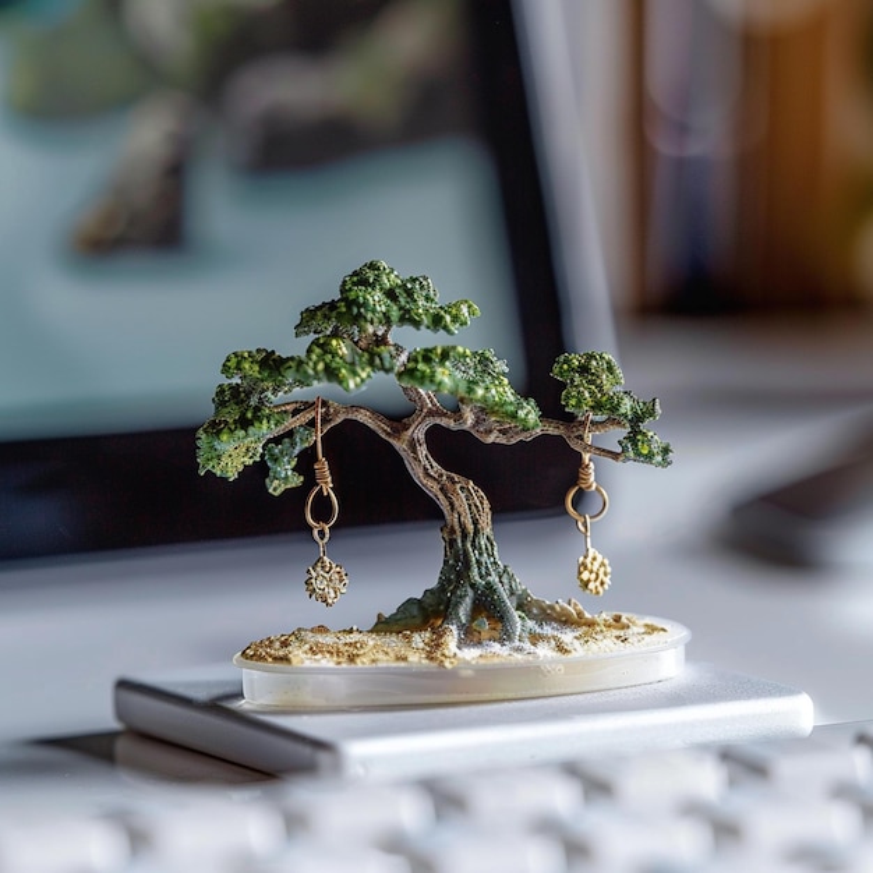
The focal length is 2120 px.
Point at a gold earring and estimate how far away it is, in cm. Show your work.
Pixel: (322, 568)
Opposite edges: (317, 398), (328, 604)
Span in the image = √((328 − 317)² + (604 − 398)²) = 206 px
Real span ≈ 3.0 cm
Depth = focal length × real span ÷ span in the image = 2120 × 3.0 ÷ 206 = 30.9 cm
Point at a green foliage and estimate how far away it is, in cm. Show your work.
Pixel: (384, 307)
Opposite edges: (303, 311), (473, 303)
Span in the image = √((473 − 303)² + (311 − 303)²) = 170 px
Real span ≈ 2.3 cm
Depth = focal length × real span ÷ span in the image = 2120 × 2.3 ÷ 170 = 28.7 cm
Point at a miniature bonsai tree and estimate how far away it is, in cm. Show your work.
Pixel: (428, 391)
Opposite edges: (232, 353), (667, 462)
Span in the image = √((667 − 232)² + (462 − 353)²) = 448 px
Real span ≈ 6.3 cm
Depth = focal length × real span ÷ span in the image = 2120 × 6.3 ÷ 448 = 29.8 cm
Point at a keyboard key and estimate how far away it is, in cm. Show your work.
Pixel: (783, 822)
Opposite edges: (700, 813), (862, 826)
Span in the image = √((862 − 700)² + (826 − 813)²) = 163 px
Real span ≈ 2.0 cm
Depth = focal length × real span ÷ span in the image = 2120 × 2.0 ÷ 163 = 26.0 cm
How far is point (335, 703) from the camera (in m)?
0.28
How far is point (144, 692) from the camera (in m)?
0.30
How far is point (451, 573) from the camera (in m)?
0.30
